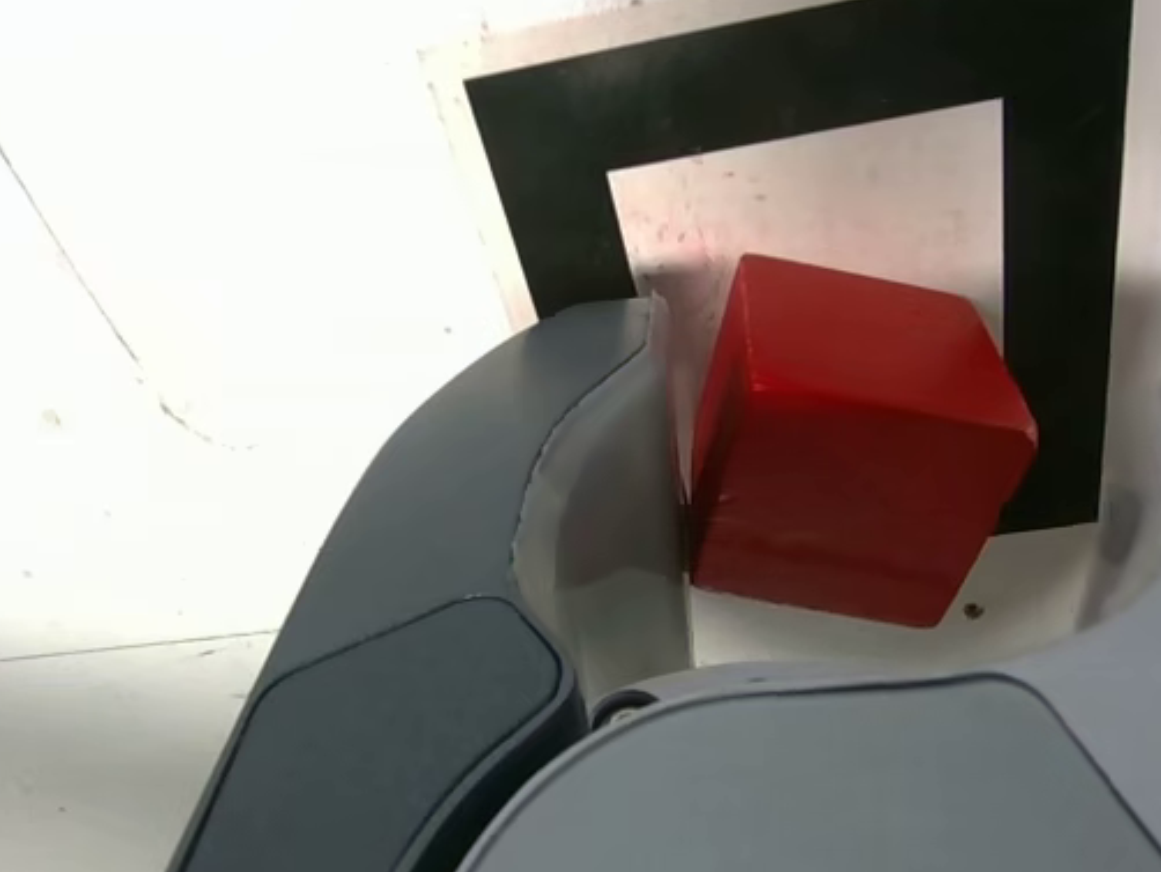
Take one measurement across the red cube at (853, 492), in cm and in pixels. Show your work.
Actual size ≈ 5.4 cm
Edge pixels: (829, 608), (897, 282)
Apparent size = sqrt((897 - 829)^2 + (608 - 282)^2) = 333 px
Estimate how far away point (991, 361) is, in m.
0.13
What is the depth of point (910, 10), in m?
0.13
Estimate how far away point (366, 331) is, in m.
0.16
